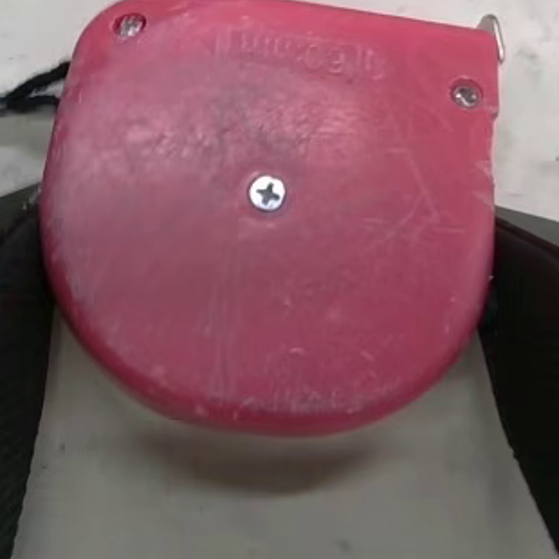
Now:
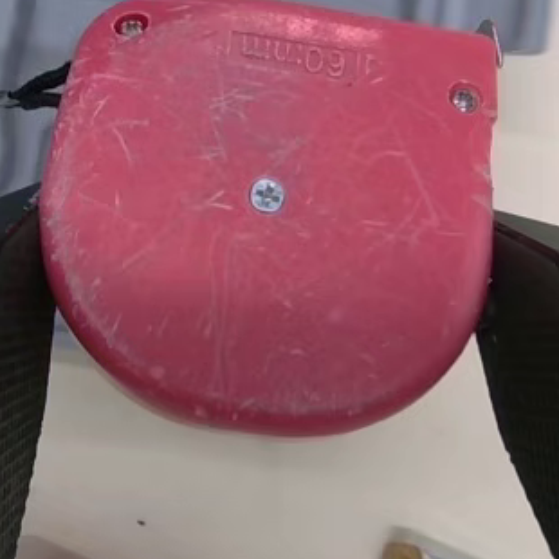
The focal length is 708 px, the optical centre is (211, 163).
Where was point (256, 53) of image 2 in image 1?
moved
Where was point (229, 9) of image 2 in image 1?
moved
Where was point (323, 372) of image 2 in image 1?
moved
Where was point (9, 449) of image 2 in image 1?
on the gripper
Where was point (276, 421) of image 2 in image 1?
on the gripper
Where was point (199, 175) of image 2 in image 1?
moved
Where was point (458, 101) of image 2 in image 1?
moved
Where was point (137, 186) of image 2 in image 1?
moved
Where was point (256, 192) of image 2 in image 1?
moved
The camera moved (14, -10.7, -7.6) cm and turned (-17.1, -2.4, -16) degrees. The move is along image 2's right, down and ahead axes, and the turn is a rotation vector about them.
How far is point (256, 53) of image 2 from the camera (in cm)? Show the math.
Match in image 1: it moved, so can't triangulate
Depth ≈ 9.2 cm
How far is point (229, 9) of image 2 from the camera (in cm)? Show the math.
Match in image 1: it moved, so can't triangulate
Depth ≈ 9.4 cm
